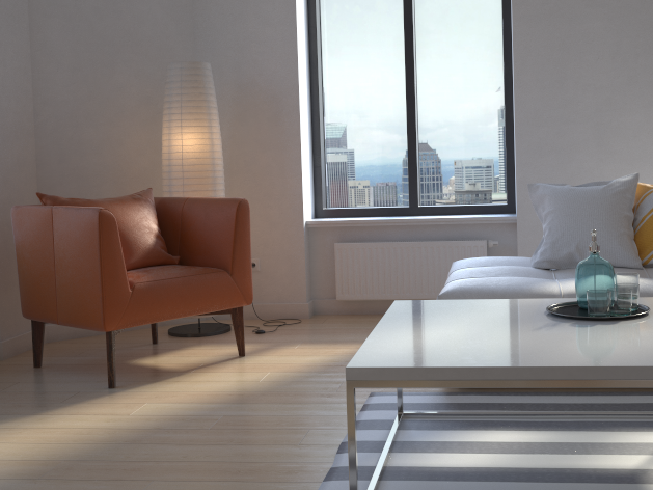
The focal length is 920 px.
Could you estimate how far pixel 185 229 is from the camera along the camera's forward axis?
480 centimetres

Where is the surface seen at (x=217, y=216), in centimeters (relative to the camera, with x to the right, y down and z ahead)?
(-54, -14, 465)

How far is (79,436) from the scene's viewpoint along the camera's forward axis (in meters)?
3.42

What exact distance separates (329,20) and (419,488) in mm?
3992

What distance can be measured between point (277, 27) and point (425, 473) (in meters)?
3.52

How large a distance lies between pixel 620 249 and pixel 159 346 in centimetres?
248

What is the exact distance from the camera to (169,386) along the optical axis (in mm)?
4117

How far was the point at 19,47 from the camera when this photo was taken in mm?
5052

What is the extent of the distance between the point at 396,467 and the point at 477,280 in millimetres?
1241

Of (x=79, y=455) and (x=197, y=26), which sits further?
(x=197, y=26)

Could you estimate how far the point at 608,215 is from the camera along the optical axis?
4.20 m

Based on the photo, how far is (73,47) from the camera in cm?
530

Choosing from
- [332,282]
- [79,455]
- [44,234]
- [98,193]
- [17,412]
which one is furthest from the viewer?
[332,282]

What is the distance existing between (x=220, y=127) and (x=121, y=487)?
322cm

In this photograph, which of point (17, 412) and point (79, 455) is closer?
point (79, 455)

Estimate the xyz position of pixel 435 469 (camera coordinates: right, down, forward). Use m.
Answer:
(0.33, 0.68, 2.82)

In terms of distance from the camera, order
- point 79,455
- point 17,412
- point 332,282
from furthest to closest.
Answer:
point 332,282
point 17,412
point 79,455

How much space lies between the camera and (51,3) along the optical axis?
5.22 meters

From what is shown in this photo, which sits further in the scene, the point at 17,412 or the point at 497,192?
the point at 497,192

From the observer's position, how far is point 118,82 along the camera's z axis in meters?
5.46

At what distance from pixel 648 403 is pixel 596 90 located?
242 centimetres

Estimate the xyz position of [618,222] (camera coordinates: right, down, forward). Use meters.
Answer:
(1.35, -0.10, 4.19)

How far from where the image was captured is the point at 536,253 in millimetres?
4377
